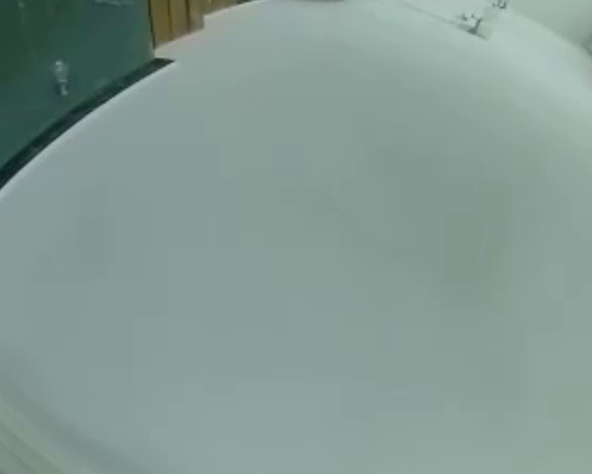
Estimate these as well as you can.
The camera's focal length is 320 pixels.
[INFO] the spot at (580, 401) to the spot at (474, 80) straight line (metres): 1.348
[INFO] deeper of the spot at (547, 279) and the spot at (474, 80): spot at (474, 80)
[INFO] more distant: the spot at (248, 141) or the spot at (580, 401): spot at (248, 141)
[INFO] the spot at (125, 382) z distance from camera (metres): 0.422
[INFO] range to the spot at (272, 123) (metres): 0.855
[INFO] the spot at (179, 119) depth (from camera) (metres): 0.856
